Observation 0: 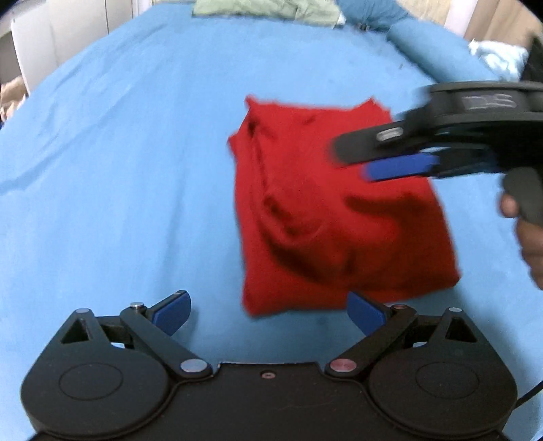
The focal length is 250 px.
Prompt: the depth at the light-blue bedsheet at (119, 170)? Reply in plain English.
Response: From where the picture was taken, the light-blue bedsheet at (119, 170) is about 223 millimeters away.

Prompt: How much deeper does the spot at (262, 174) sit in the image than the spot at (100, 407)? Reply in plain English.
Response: Taking the spot at (100, 407) as the reference, the spot at (262, 174) is farther away by 172 millimeters.

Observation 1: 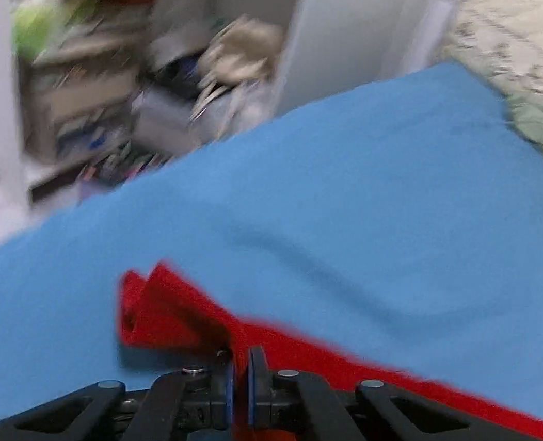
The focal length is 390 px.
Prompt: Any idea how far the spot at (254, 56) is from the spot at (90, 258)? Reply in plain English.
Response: Measured point to point, the spot at (254, 56) and the spot at (90, 258) are 622 millimeters apart.

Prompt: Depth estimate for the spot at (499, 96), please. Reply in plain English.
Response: The range from the camera to the spot at (499, 96) is 1198 millimeters.

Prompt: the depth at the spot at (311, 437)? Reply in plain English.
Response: The range from the camera to the spot at (311, 437) is 74 millimeters.

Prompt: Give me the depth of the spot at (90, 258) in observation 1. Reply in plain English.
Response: The spot at (90, 258) in observation 1 appears at a camera distance of 246 millimeters.

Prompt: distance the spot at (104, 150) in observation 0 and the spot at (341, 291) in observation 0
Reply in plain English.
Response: The spot at (104, 150) in observation 0 and the spot at (341, 291) in observation 0 are 286 millimeters apart.

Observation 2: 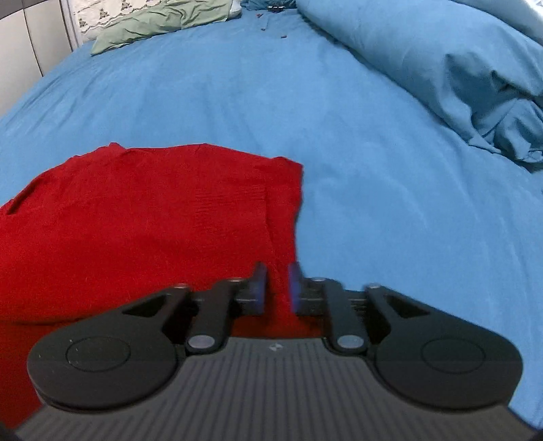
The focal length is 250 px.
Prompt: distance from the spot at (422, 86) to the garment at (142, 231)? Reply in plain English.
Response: The distance from the spot at (422, 86) to the garment at (142, 231) is 358 millimeters.

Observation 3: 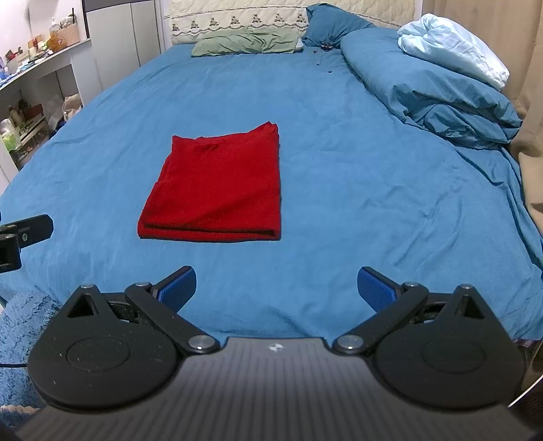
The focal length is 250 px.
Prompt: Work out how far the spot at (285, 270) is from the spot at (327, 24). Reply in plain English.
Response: The estimated distance from the spot at (327, 24) to the spot at (285, 270) is 1685 millimeters.

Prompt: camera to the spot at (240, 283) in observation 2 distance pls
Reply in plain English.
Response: Along the camera's viewing axis, the spot at (240, 283) in observation 2 is 102 millimeters out.

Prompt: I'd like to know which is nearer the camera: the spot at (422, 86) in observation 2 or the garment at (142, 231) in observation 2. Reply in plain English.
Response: Checking the spot at (422, 86) in observation 2 against the garment at (142, 231) in observation 2, the one with less depth is the garment at (142, 231) in observation 2.

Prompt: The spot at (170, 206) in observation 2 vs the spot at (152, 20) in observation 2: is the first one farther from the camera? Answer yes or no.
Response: No.

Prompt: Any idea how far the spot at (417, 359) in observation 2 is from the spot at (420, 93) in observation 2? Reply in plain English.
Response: The estimated distance from the spot at (420, 93) in observation 2 to the spot at (417, 359) in observation 2 is 343 millimeters.

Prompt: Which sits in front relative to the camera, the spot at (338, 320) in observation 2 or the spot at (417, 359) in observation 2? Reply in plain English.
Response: The nearer to the camera, of the spot at (338, 320) in observation 2 and the spot at (417, 359) in observation 2, is the spot at (417, 359) in observation 2.

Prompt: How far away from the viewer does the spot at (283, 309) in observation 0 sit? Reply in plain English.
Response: The spot at (283, 309) in observation 0 has a depth from the camera of 175 millimeters.

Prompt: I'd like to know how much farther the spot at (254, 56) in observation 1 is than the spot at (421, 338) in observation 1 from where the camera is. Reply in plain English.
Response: From the viewpoint, the spot at (254, 56) in observation 1 is farther than the spot at (421, 338) in observation 1 by approximately 482 millimeters.

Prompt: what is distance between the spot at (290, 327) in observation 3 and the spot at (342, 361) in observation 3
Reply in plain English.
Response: Straight-line distance, the spot at (290, 327) in observation 3 to the spot at (342, 361) in observation 3: 230 millimeters.

